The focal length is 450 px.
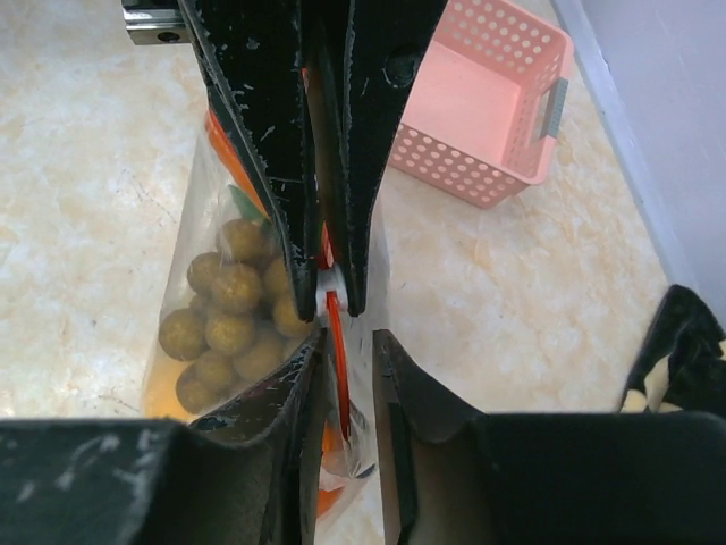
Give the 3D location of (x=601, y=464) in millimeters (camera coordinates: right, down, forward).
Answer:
(17, 14, 32)

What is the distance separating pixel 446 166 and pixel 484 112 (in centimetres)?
14.1

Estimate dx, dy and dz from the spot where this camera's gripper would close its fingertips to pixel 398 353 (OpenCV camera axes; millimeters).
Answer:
(13, 0, -32)

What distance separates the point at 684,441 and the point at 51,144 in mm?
484

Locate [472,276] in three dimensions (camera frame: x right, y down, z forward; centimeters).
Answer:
(11.5, 0.0, 46.7)

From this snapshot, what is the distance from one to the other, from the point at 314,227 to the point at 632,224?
559 millimetres

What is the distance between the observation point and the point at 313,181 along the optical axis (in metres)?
0.106

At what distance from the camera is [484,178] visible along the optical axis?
0.436 metres

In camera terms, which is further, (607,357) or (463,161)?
(607,357)

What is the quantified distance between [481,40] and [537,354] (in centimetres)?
36.7

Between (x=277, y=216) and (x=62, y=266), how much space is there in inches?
13.46

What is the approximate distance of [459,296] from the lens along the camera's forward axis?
45.6cm

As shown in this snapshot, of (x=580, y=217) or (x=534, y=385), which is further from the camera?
(x=580, y=217)

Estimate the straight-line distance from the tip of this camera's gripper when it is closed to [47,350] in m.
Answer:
0.317

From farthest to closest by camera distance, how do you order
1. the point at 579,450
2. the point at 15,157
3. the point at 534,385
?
the point at 534,385, the point at 15,157, the point at 579,450

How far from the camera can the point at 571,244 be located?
51.4 cm

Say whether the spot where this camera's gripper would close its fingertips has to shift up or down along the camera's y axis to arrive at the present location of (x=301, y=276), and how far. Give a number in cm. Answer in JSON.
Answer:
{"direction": "up", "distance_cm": 2.0}

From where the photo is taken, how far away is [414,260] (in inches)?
17.86

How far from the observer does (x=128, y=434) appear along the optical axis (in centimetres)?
3.3

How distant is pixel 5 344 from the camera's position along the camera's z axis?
1.115 ft

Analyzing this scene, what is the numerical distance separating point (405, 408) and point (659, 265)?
22.99 inches

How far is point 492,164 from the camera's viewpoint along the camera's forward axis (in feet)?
1.345

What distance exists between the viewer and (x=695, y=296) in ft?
1.713

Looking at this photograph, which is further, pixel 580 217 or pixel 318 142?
pixel 580 217

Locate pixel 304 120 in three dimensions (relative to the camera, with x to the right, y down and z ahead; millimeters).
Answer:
(-12, -33, 93)

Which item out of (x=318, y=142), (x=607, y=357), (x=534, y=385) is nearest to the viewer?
(x=318, y=142)

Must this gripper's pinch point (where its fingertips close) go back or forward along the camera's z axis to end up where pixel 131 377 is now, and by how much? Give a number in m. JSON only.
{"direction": "forward", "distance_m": 0.208}
